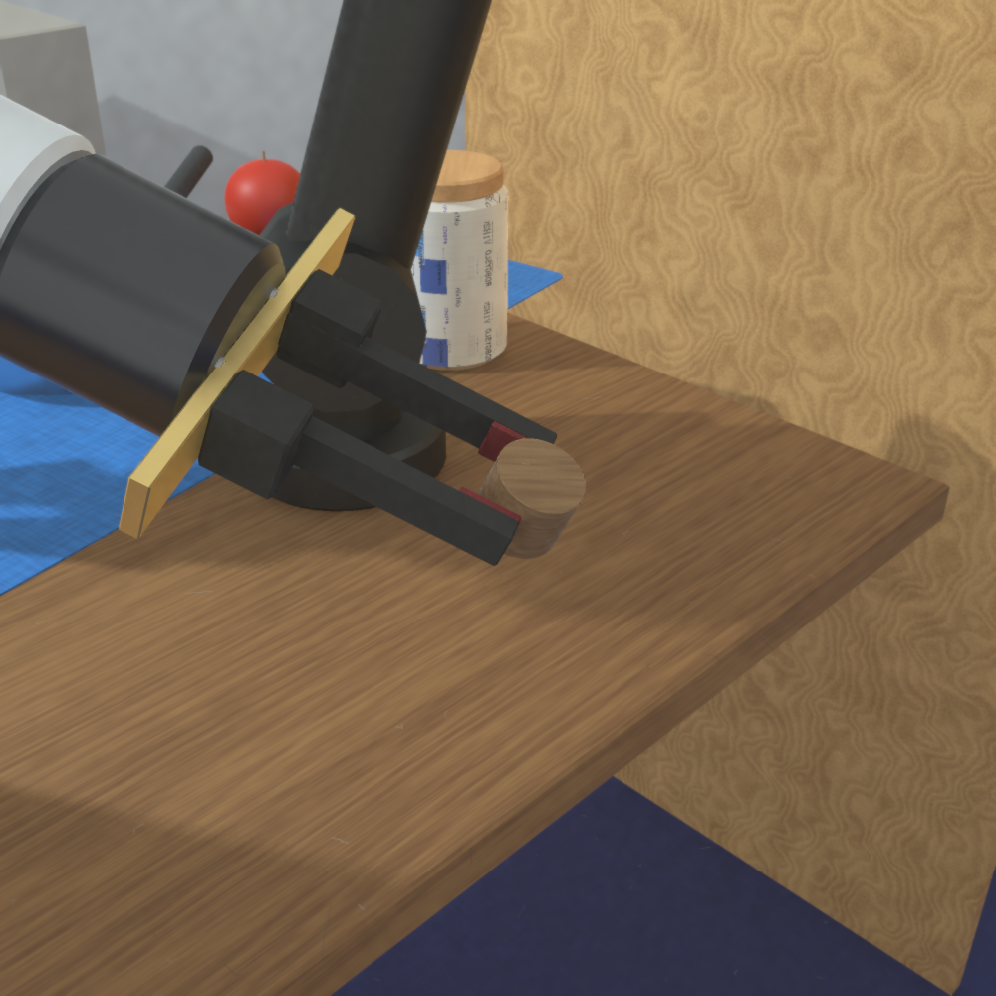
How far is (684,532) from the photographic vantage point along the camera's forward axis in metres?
0.777

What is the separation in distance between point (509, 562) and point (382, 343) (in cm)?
14.9

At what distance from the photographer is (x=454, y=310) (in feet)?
3.067

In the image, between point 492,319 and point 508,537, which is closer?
point 508,537

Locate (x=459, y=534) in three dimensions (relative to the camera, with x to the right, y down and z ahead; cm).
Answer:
(-1.1, 1.0, 35.0)

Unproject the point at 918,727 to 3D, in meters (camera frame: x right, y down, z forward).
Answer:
(0.428, 0.233, 1.292)

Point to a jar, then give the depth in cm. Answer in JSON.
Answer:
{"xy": [464, 264], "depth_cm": 91.8}

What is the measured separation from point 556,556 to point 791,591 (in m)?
0.137

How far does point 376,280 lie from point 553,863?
3.348 ft

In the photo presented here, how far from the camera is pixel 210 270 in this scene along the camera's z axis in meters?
0.333

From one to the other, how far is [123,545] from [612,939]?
3.019ft

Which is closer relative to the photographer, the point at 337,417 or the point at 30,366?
the point at 30,366

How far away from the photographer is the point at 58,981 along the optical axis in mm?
499

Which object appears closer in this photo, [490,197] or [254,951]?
[254,951]

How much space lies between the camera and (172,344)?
330 mm

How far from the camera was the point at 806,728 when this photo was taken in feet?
4.608

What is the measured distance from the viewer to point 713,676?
67.7cm

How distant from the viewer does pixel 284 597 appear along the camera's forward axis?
2.355 ft
